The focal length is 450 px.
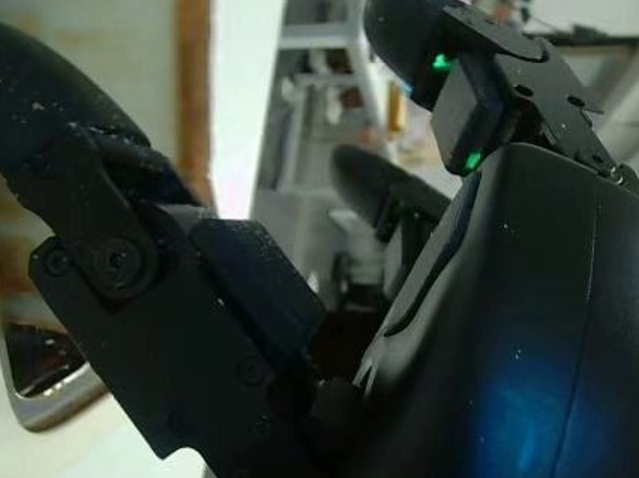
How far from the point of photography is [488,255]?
0.203 feet

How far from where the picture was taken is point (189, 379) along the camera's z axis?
71mm

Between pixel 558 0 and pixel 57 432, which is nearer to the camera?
pixel 57 432

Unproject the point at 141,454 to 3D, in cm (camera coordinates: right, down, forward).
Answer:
(-16.8, 20.5, 44.0)

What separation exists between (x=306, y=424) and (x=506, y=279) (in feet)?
0.12

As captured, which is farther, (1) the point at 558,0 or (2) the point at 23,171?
(1) the point at 558,0

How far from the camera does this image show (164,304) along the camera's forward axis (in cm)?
7.2

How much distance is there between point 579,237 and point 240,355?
5.5 centimetres

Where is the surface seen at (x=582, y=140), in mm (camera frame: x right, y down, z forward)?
(52, -20, 85)

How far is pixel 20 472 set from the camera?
126mm

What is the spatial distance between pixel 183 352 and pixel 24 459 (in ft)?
0.29

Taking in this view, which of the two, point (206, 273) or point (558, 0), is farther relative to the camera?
point (558, 0)

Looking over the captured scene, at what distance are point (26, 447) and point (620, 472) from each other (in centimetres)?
13.9

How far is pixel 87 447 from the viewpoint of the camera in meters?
0.15

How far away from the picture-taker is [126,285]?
7.2cm

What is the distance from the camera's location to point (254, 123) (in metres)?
0.62

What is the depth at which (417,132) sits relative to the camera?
5.961ft

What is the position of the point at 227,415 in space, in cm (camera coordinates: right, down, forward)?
(-1.4, 2.7, 7.0)

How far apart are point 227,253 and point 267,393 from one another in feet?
0.07

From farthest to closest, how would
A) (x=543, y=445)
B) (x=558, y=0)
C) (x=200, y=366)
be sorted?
(x=558, y=0)
(x=200, y=366)
(x=543, y=445)

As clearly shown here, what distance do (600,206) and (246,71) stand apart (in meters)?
0.58

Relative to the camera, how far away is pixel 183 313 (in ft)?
0.23

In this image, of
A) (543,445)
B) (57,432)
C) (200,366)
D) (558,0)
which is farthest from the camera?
(558,0)
